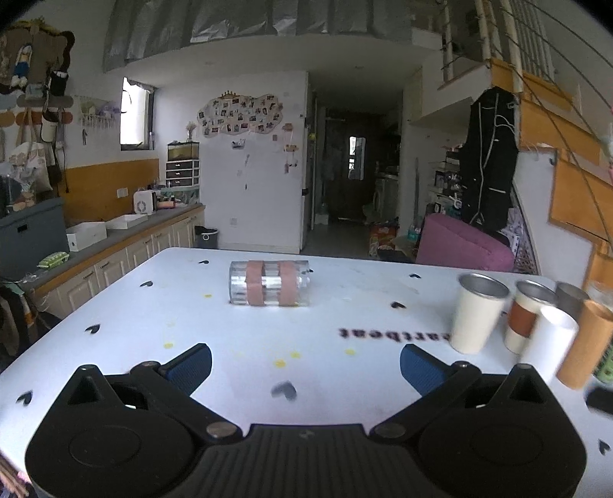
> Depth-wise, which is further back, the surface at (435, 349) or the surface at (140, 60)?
surface at (140, 60)
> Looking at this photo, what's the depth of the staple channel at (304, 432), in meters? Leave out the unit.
Not in frame.
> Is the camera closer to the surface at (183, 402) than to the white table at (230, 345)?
Yes.
